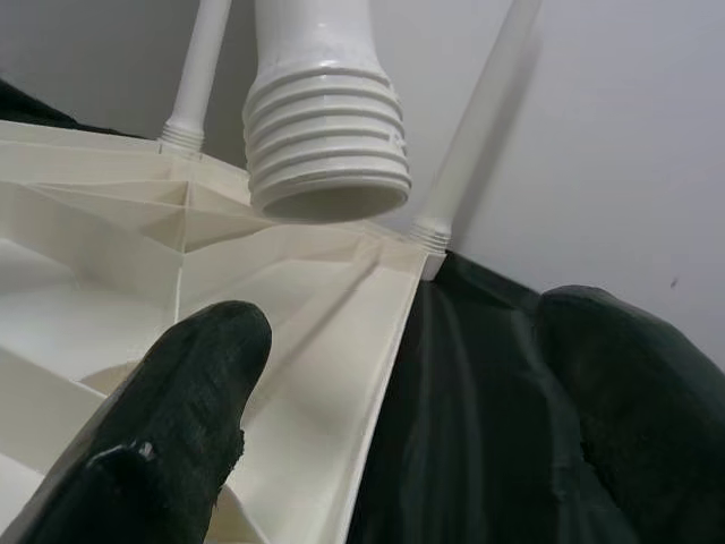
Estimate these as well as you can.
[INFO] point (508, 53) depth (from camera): 445 millimetres
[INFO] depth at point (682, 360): 67 millimetres
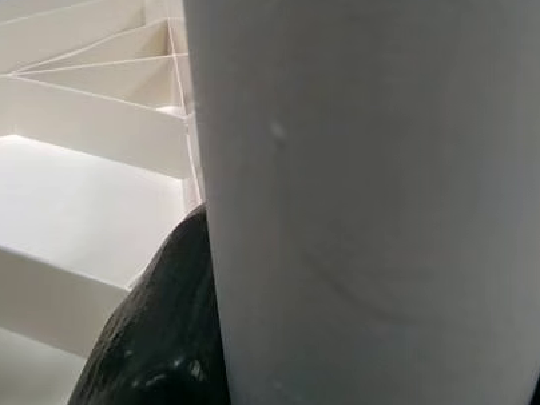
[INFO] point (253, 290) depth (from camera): 57 millimetres
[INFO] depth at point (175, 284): 65 millimetres
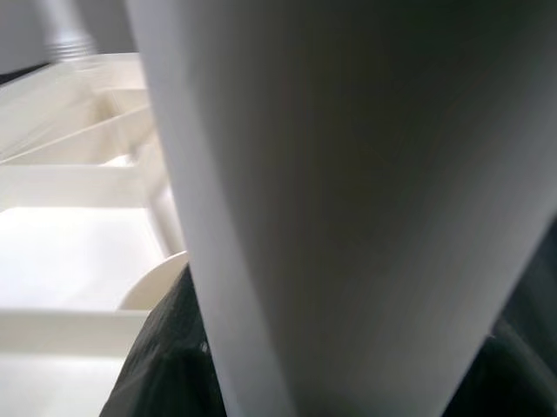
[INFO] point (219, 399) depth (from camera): 63 millimetres
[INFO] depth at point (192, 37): 50 millimetres
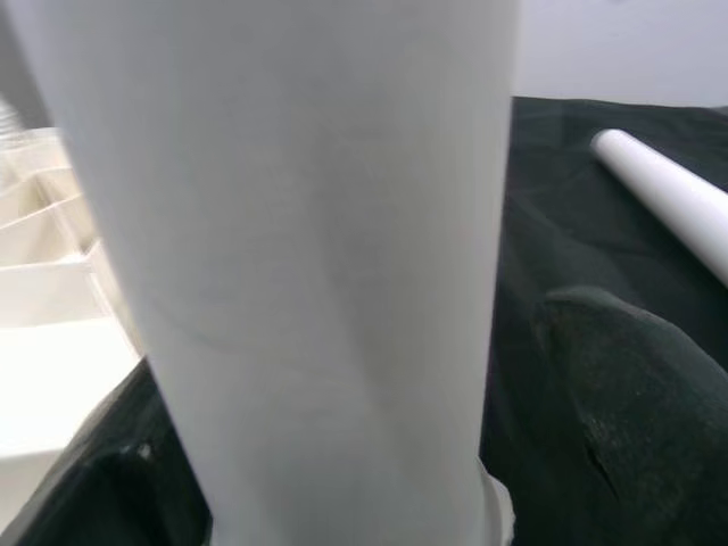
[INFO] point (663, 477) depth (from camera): 62 millimetres
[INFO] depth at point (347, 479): 61 millimetres
